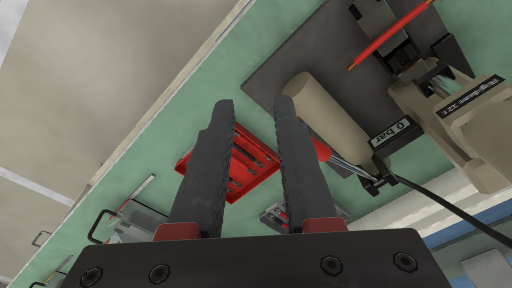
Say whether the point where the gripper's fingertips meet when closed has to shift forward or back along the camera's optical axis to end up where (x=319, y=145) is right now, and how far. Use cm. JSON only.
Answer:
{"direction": "forward", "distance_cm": 15.9}

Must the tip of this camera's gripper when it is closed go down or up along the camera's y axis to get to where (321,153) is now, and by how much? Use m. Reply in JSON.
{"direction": "down", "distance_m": 0.034}

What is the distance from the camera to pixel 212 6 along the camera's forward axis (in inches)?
48.56

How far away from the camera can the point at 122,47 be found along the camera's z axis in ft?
4.38

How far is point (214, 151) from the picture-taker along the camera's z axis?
0.11 meters

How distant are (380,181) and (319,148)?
0.28m

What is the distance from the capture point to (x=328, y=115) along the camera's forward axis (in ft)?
1.64

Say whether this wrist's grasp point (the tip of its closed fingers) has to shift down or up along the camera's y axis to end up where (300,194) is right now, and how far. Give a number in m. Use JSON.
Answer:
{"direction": "down", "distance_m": 0.039}

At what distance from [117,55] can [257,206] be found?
112.7 cm

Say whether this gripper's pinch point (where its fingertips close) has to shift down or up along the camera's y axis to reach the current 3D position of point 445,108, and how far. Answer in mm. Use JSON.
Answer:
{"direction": "up", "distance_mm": 21}

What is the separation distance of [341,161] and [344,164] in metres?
0.01

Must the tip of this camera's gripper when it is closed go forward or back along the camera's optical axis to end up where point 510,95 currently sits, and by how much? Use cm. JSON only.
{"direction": "forward", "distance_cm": 11.3}

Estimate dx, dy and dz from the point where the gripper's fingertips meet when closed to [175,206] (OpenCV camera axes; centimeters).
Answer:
(-2.6, 4.3, -7.9)

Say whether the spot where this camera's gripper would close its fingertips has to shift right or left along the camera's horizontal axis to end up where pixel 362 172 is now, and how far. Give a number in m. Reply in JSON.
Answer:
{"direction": "right", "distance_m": 0.186}

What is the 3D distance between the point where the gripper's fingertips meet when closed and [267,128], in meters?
0.46

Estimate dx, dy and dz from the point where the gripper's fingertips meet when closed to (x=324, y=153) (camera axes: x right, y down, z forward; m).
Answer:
(0.089, 0.034, 0.171)

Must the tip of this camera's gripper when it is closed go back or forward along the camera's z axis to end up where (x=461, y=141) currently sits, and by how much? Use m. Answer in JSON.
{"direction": "forward", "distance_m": 0.154}

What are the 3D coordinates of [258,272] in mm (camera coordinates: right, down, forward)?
(1, 27, 55)

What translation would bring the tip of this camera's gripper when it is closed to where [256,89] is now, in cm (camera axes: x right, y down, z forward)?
(0.2, -9.1, 37.6)

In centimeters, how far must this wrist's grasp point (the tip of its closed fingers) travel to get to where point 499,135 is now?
26.3
